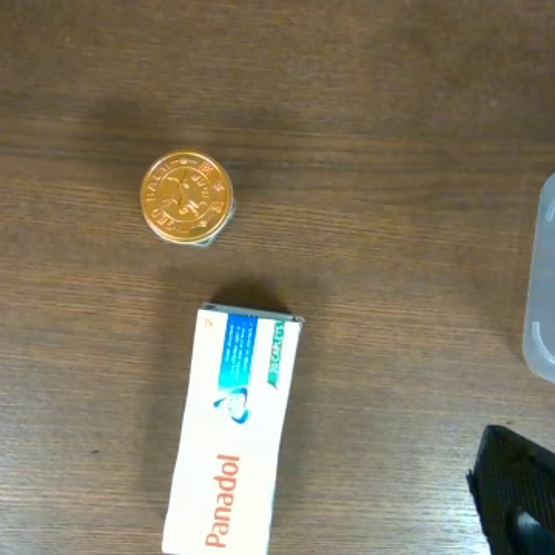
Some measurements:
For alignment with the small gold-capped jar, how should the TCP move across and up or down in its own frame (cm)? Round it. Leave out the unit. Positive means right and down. [-2, -1]
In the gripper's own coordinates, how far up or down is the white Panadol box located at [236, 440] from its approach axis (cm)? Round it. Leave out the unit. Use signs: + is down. 10
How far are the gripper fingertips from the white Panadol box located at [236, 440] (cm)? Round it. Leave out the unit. 14
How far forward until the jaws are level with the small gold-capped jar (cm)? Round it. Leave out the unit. 14
